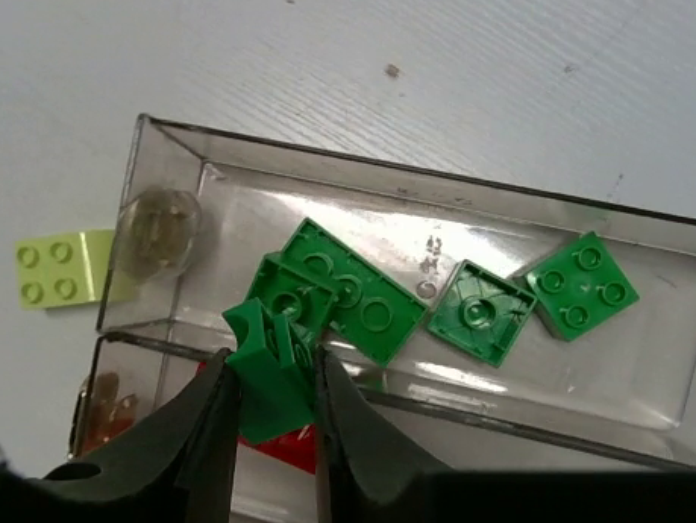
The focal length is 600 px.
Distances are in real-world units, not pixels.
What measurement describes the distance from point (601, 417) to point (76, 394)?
23.5 centimetres

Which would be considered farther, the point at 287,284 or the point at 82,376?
the point at 82,376

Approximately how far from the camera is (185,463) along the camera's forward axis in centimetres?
8.2

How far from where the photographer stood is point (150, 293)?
236 mm

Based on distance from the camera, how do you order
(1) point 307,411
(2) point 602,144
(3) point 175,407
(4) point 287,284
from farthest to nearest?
1. (2) point 602,144
2. (4) point 287,284
3. (1) point 307,411
4. (3) point 175,407

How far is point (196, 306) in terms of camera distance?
267mm

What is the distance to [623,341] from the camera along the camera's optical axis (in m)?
0.25

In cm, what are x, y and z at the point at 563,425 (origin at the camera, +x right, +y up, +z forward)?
(8.7, -6.7, 24.4)

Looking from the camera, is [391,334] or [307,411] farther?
[391,334]

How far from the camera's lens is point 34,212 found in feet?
0.90

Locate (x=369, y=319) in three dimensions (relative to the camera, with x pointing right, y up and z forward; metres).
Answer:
(0.009, -0.024, 0.249)

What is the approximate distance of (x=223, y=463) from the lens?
0.12 m

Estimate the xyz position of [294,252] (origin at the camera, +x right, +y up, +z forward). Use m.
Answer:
(-0.023, 0.004, 0.251)

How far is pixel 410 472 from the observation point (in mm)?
76

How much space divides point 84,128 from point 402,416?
0.648ft

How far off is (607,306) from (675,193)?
0.06 metres

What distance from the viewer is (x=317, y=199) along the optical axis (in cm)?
26.5

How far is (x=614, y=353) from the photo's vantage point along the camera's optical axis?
253 mm

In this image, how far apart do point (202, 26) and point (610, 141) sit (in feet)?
0.61

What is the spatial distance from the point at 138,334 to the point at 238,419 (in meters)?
0.10

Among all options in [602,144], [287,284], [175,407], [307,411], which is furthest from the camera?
[602,144]

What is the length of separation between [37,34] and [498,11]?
21.2 cm
